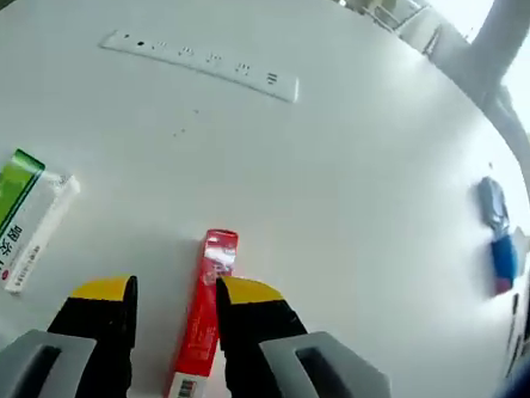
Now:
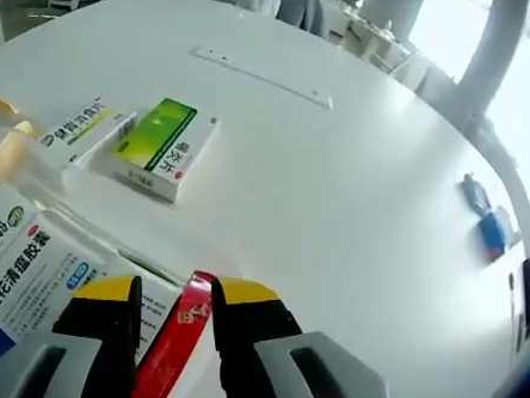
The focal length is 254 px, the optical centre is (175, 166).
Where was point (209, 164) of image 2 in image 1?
[62, 239]
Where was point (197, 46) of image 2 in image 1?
[113, 31]
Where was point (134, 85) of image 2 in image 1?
[14, 118]
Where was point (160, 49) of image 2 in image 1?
[64, 49]
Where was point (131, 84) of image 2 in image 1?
[12, 117]
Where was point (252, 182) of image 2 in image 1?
[111, 266]
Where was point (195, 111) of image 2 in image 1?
[41, 170]
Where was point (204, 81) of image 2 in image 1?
[96, 94]
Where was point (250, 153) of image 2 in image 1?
[120, 217]
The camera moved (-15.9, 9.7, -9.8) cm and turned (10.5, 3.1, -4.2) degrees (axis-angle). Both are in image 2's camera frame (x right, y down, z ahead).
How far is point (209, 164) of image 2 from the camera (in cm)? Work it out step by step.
In image 1: (62, 239)
Lens distortion: too large to triangulate
Depth by eye ≈ 28.7 cm
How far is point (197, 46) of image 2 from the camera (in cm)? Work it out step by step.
In image 1: (113, 31)
Lens distortion: too large to triangulate
Depth by eye ≈ 50.3 cm
